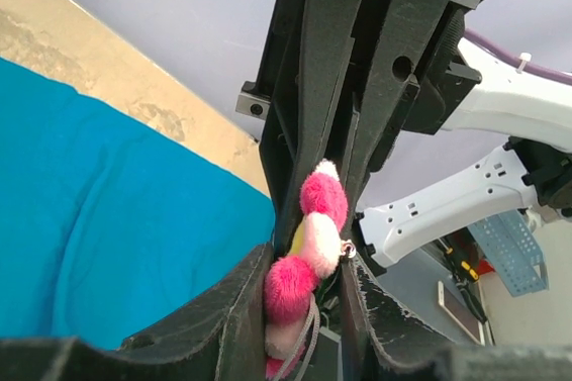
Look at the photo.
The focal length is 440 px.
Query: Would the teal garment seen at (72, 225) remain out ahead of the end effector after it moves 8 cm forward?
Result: yes
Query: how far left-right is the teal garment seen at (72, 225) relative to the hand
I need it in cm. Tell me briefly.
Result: Roughly 24.9 cm left.
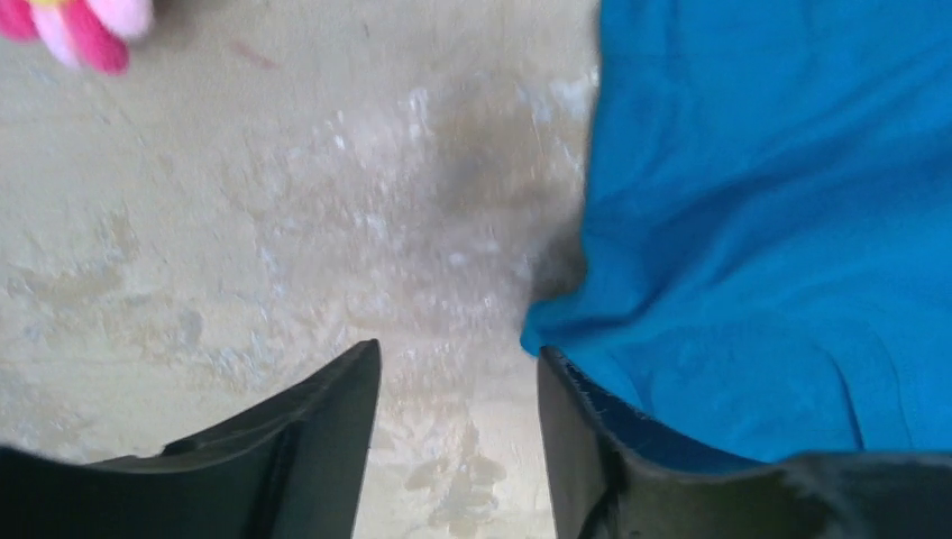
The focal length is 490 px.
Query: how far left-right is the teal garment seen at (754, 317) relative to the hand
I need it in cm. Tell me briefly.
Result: Roughly 10.2 cm right.
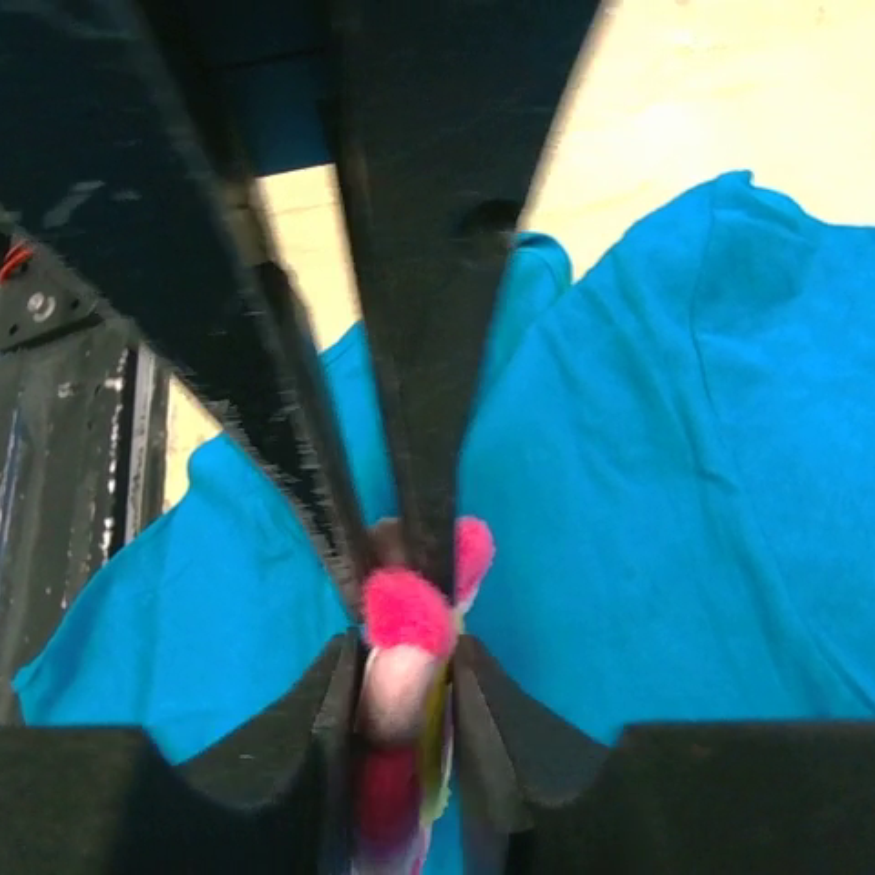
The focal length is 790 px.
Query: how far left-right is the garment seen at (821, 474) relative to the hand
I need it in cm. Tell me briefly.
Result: Roughly 11.8 cm right.
